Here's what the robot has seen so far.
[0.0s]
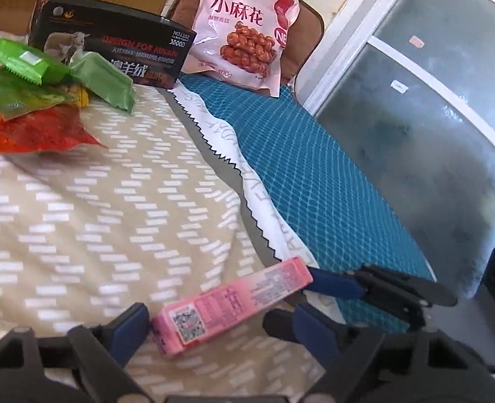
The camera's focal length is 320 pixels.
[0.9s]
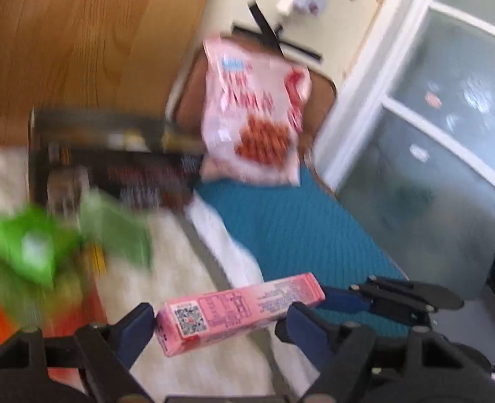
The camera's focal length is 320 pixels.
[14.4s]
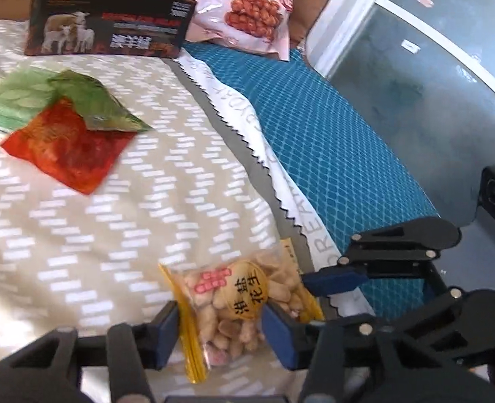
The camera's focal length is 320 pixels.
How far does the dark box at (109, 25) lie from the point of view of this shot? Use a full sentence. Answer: The depth at the dark box at (109, 25) is 291 mm.
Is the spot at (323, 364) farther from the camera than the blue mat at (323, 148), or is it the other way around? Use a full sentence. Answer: For the spot at (323, 364) versus the blue mat at (323, 148), the deeper object is the blue mat at (323, 148).
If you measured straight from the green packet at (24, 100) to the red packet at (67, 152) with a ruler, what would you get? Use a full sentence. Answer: The distance separating the green packet at (24, 100) and the red packet at (67, 152) is roughly 62 mm.
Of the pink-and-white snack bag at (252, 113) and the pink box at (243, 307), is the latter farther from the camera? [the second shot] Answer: no
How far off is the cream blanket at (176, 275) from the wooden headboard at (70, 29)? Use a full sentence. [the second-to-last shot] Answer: The cream blanket at (176, 275) lies at a distance from the wooden headboard at (70, 29) of about 362 mm.
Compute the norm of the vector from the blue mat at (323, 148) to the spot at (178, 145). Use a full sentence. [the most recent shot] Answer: distance from the blue mat at (323, 148) to the spot at (178, 145) is roughly 187 mm
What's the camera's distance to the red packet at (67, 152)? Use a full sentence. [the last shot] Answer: In camera coordinates, the red packet at (67, 152) has a depth of 174 mm.
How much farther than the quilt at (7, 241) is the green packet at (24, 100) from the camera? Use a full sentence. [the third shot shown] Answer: Relative to the quilt at (7, 241), the green packet at (24, 100) is further back by 47 mm.
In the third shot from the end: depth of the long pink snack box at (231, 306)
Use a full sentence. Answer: The camera sees the long pink snack box at (231, 306) at a depth of 157 mm.
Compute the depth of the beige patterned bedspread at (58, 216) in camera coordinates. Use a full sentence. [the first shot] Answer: Measured from the camera, the beige patterned bedspread at (58, 216) is 159 mm away.
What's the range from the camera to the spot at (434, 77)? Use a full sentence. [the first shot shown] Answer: The z-distance from the camera to the spot at (434, 77) is 530 mm.
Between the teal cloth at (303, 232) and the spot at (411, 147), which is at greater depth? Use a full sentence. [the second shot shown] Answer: Measured from the camera, the farther of the teal cloth at (303, 232) and the spot at (411, 147) is the spot at (411, 147).
